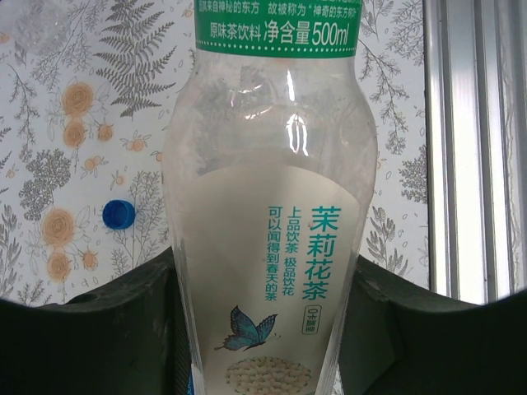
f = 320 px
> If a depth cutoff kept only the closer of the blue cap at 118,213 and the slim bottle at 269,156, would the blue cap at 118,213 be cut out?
yes
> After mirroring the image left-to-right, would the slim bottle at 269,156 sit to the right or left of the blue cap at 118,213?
left
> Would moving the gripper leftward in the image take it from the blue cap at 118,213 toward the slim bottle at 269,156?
no
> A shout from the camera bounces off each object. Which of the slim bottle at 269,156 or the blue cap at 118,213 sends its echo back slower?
the blue cap
